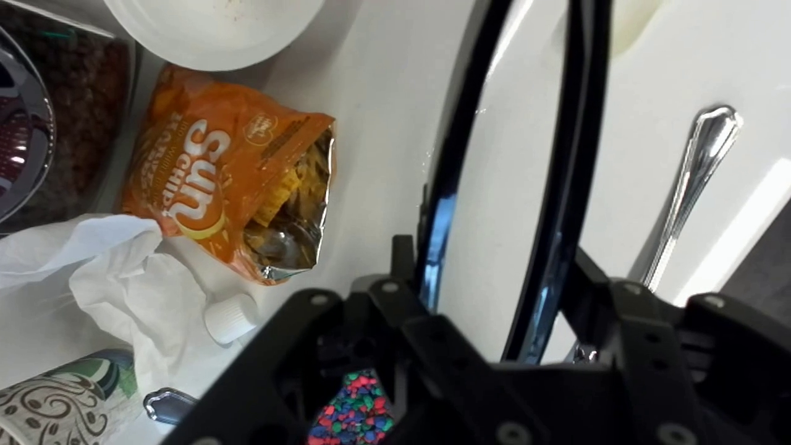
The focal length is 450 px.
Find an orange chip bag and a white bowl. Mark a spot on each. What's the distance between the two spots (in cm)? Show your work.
Orange chip bag: at (224, 141), depth: about 24.2 cm
White bowl: at (210, 34), depth: about 30.4 cm
Offset across the image: about 8.9 cm
Depth offset = 30.4 - 24.2 = 6.2 cm
Total distance = sqrt(offset across the image^2 + depth offset^2) = sqrt(8.9^2 + 6.2^2) = 10.8 cm
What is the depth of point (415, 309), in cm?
11.3
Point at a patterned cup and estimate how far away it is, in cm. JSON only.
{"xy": [70, 406], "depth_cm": 29.2}
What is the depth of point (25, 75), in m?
0.208
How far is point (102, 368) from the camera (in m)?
0.332
